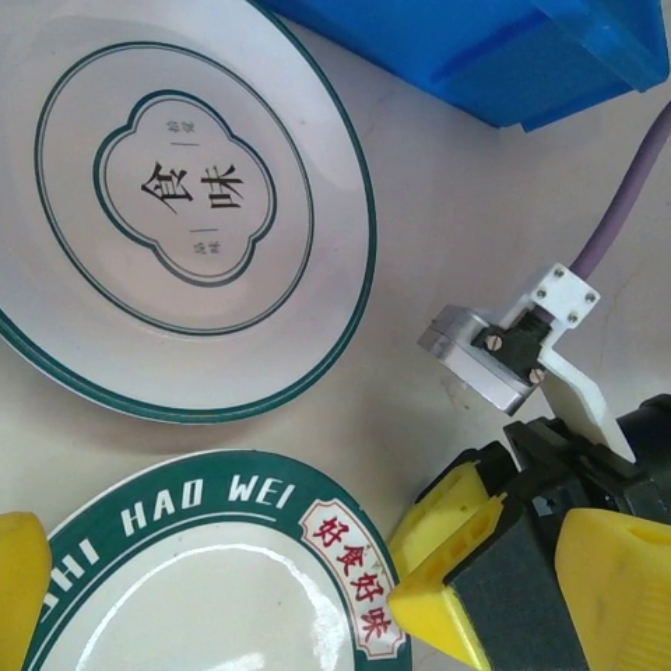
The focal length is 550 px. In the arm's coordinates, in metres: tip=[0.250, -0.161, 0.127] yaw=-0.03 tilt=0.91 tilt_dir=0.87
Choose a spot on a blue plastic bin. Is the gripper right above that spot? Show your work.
Blue plastic bin: at (502, 55)
Where the gripper would land: (104, 503)
Offset right in the image ≈ 0.178 m
Offset up in the image ≈ 0.217 m
Image right, in the arm's axes = (cos(yaw), sin(yaw)) = (cos(-0.03), sin(-0.03)) = (1.000, -0.030)
Image up, in the arm's axes = (-sin(yaw), cos(yaw)) = (0.030, 1.000)
Move = offset right * image right + offset up * image up = 0.178 * (1.000, -0.030) + 0.217 * (0.030, 1.000) = (0.185, 0.212) m
New position = tip + move = (0.250, -0.161) + (0.185, 0.212) = (0.435, 0.051) m
Distance to move = sqrt(0.185^2 + 0.212^2) = 0.281 m
Lined up (within 0.02 m)? 0.281 >= 0.02, so no
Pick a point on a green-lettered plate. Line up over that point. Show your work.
Green-lettered plate: at (221, 573)
Where the gripper would land: (104, 503)
Offset right in the image ≈ 0.052 m
Offset up in the image ≈ -0.028 m
Image right, in the arm's axes = (cos(yaw), sin(yaw)) = (cos(-0.03), sin(-0.03)) = (1.000, -0.030)
Image up, in the arm's axes = (-sin(yaw), cos(yaw)) = (0.030, 1.000)
Move = offset right * image right + offset up * image up = 0.052 * (1.000, -0.030) + (-0.028) * (0.030, 1.000) = (0.051, -0.030) m
New position = tip + move = (0.250, -0.161) + (0.051, -0.030) = (0.301, -0.191) m
Distance to move = sqrt(0.051^2 + (-0.030)^2) = 0.059 m
Lined up to begin with (within 0.02 m)? 0.059 >= 0.02, so no
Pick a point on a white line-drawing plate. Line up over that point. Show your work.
White line-drawing plate: at (160, 195)
Where the gripper would land: (104, 503)
Offset right in the image ≈ 0.017 m
Offset up in the image ≈ 0.110 m
Image right, in the arm's axes = (cos(yaw), sin(yaw)) = (cos(-0.03), sin(-0.03)) = (1.000, -0.030)
Image up, in the arm's axes = (-sin(yaw), cos(yaw)) = (0.030, 1.000)
Move = offset right * image right + offset up * image up = 0.017 * (1.000, -0.030) + 0.110 * (0.030, 1.000) = (0.020, 0.109) m
New position = tip + move = (0.250, -0.161) + (0.020, 0.109) = (0.270, -0.052) m
Distance to move = sqrt(0.020^2 + 0.109^2) = 0.111 m
Lined up to begin with (within 0.02 m)? 0.111 >= 0.02, so no
